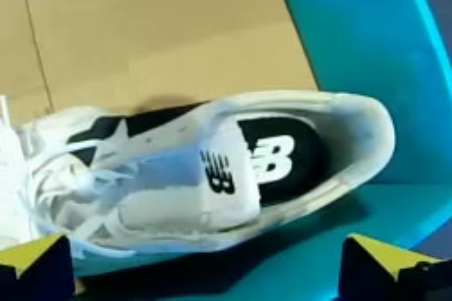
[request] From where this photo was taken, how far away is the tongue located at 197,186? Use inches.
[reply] 7.1in, roughly.
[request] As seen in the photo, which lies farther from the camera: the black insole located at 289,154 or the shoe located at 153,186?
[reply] The black insole.
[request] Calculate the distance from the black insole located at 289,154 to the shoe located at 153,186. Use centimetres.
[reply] Approximately 10.8cm.
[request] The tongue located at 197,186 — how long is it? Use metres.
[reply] It's about 0.066m long.
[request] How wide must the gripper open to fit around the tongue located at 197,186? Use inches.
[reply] Somewhere near 1.6in.
